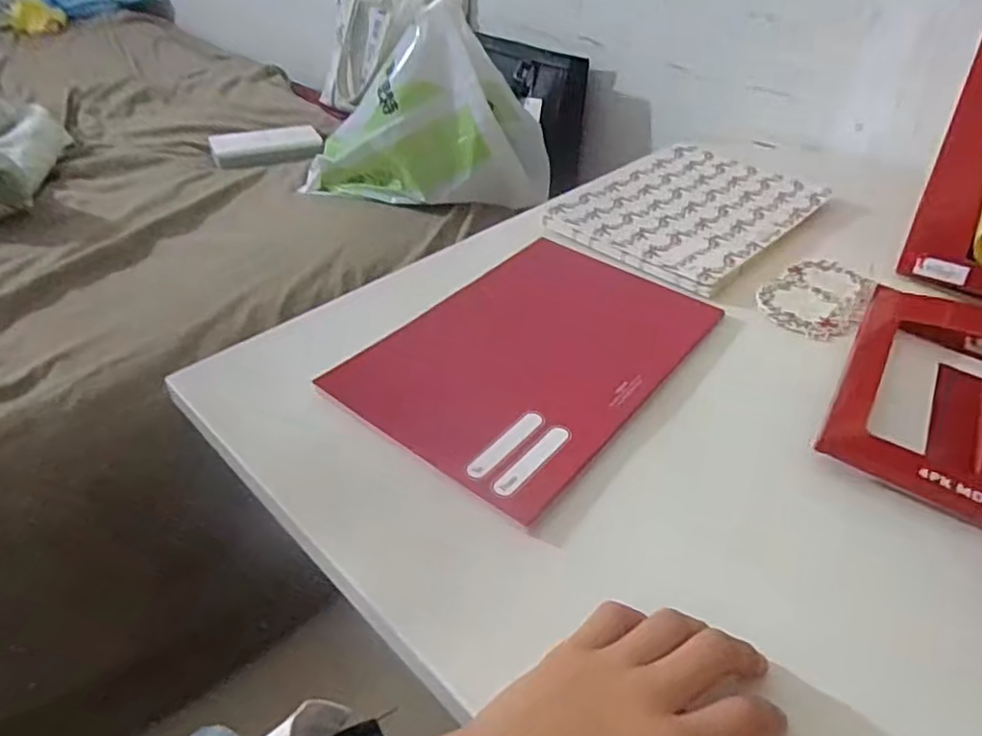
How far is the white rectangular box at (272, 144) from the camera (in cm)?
100.2
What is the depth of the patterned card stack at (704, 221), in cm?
61.9
